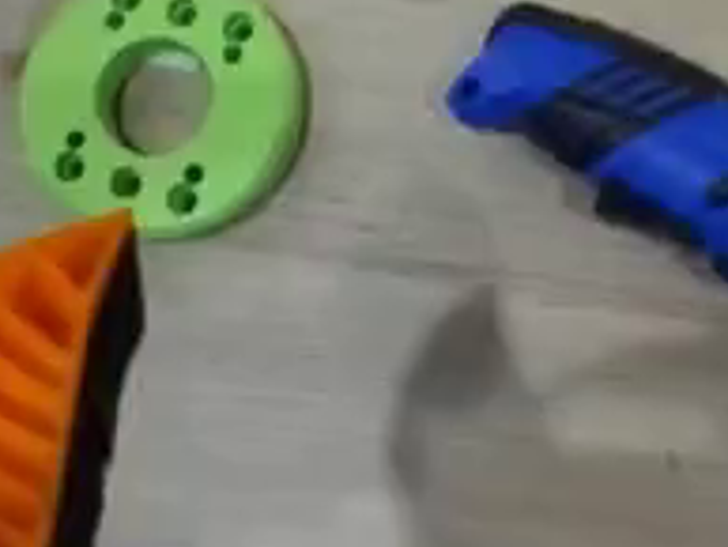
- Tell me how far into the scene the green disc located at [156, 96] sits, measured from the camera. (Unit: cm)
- 46.0 centimeters
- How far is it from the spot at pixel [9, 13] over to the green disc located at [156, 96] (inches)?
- 2.4 inches
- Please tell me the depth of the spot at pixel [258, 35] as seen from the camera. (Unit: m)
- 0.437 meters
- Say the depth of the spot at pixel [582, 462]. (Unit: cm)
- 43.1 centimeters
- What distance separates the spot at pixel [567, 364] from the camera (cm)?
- 43.5 centimeters
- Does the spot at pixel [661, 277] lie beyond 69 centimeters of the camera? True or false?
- false
